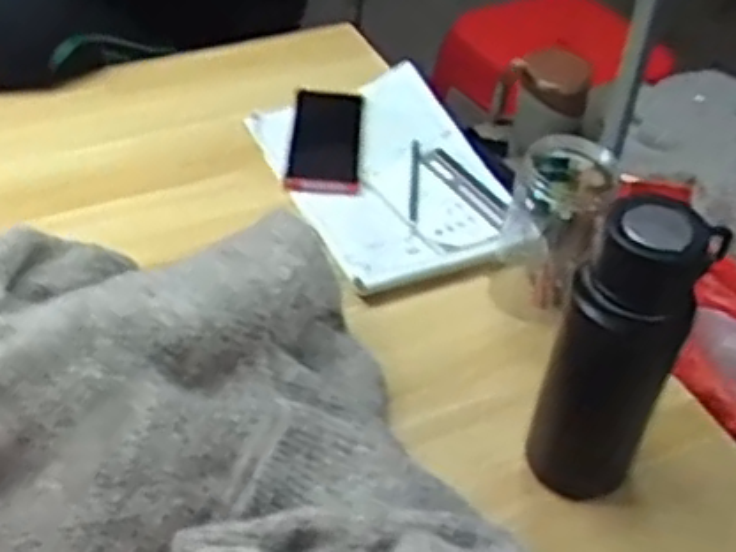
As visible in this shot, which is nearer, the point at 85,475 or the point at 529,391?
the point at 85,475

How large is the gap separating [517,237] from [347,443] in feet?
1.099

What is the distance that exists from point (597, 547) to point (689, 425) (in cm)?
16.9

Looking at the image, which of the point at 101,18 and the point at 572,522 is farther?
the point at 101,18

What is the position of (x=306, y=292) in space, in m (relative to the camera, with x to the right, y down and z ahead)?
(-0.048, 0.013, 0.791)

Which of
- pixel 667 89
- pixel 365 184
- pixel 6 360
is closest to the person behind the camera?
pixel 6 360

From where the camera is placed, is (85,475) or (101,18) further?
(101,18)

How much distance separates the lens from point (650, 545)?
2.367ft

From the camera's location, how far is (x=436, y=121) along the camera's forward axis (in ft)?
3.471

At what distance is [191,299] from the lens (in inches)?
27.29

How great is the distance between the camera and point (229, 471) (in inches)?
25.79

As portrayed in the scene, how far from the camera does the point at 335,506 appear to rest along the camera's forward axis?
0.646 metres

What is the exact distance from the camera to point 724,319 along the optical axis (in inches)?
36.46

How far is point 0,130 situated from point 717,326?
2.383 feet

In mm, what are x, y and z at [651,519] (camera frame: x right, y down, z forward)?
(212, 181, 749)

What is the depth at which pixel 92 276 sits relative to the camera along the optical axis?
800 millimetres

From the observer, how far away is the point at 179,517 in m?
0.616

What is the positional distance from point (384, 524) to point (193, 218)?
0.445 m

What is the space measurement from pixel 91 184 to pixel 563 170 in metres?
0.463

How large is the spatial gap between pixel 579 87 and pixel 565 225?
1.913ft

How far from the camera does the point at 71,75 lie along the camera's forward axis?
1130 millimetres

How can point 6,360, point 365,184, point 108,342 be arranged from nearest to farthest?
point 6,360 → point 108,342 → point 365,184

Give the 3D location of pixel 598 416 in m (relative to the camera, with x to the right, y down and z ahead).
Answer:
(0.166, 0.101, 0.721)
